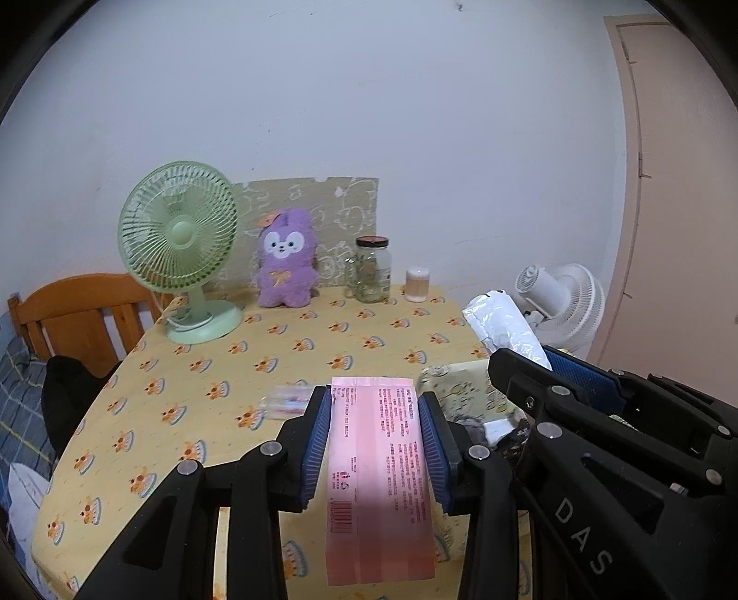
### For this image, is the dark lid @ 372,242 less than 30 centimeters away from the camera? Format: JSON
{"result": false}

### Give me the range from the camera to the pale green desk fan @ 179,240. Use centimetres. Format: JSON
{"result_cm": 34.5}

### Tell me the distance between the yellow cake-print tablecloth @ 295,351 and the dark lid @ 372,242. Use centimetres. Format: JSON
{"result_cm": 28.7}

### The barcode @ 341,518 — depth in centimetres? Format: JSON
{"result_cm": 8.4}

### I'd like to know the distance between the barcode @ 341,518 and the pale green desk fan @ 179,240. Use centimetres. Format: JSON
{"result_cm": 43.0}

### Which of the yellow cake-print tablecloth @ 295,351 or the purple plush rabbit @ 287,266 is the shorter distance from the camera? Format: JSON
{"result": "yellow cake-print tablecloth"}

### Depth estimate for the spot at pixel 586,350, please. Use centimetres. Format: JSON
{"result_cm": 106.9}

